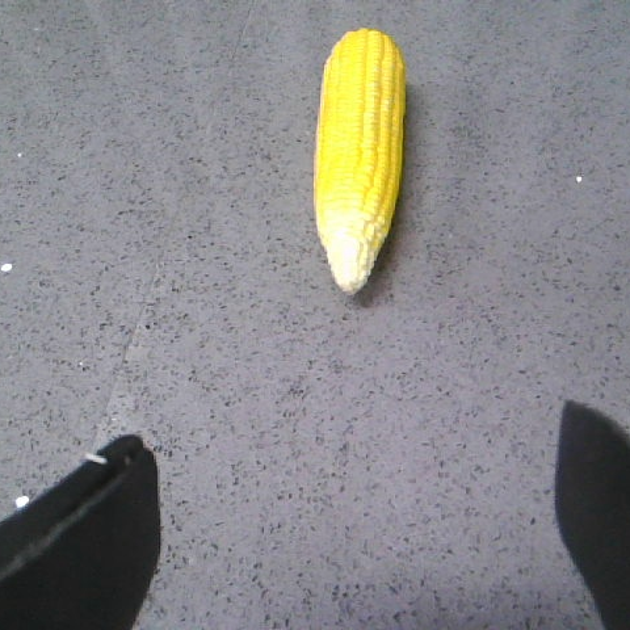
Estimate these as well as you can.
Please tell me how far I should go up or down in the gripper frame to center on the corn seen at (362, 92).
Up 5.3 cm
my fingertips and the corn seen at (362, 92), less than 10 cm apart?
No
